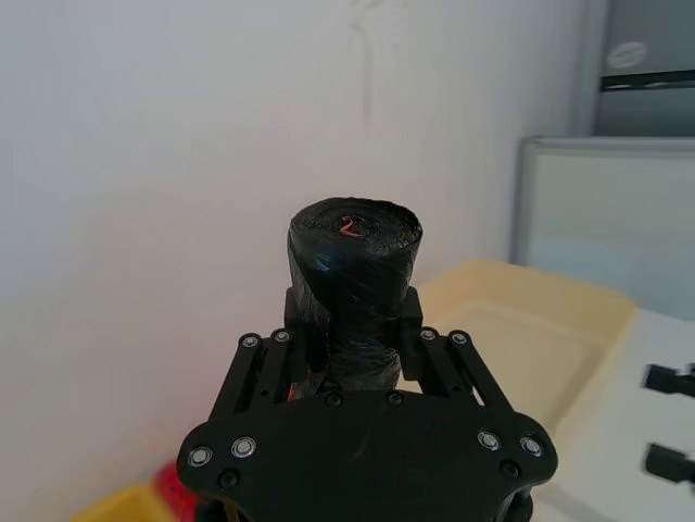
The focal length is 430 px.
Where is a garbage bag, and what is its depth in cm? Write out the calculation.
Pixel: (351, 245)
Edges: (296, 298), (405, 293)
Span in pixels = sqrt((405 - 296)**2 + (298 - 293)**2) = 109 px
Actual span ~ 4.1 cm
Depth = focal length * actual span / span in pixels = 430 * 4.1 / 109 = 16.2 cm
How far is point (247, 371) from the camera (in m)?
0.146
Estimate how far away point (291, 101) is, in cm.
43.4
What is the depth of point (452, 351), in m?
0.157
